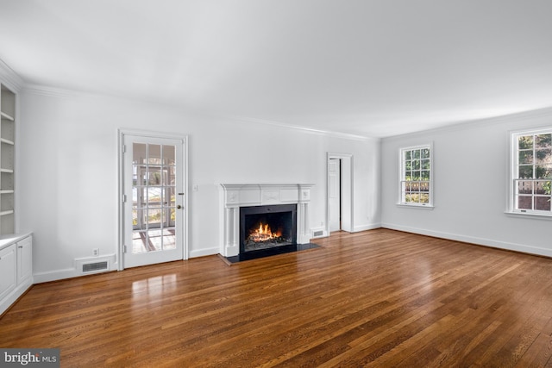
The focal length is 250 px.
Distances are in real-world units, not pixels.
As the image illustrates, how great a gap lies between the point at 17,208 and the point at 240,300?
3006 millimetres

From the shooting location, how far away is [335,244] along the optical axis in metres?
5.41

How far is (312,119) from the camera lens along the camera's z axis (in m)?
4.99

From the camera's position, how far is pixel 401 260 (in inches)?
167

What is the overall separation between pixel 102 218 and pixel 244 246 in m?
2.31

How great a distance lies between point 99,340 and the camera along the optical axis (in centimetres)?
212

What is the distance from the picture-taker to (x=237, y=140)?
191 inches

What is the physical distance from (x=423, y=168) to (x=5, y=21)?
23.7 ft

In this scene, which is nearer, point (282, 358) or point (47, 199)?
point (282, 358)

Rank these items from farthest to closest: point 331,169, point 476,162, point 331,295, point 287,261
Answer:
point 331,169 → point 476,162 → point 287,261 → point 331,295

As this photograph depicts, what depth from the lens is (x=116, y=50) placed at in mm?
2408

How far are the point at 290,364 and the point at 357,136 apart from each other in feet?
19.0

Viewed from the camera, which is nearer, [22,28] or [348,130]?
[22,28]

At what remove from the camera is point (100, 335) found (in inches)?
86.4

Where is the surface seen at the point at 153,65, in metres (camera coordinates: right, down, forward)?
(-1.33, -1.28, 2.75)

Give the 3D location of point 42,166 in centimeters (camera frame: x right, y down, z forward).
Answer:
(-308, -23, 334)

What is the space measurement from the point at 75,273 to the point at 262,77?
3.67m

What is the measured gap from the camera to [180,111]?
4.29m

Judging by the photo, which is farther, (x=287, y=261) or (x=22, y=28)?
(x=287, y=261)

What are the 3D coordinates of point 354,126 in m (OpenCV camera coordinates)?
(1.74, -1.27, 5.57)

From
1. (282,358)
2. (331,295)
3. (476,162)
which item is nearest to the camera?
(282,358)

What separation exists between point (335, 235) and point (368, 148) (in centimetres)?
257

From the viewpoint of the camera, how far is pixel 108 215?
12.2ft
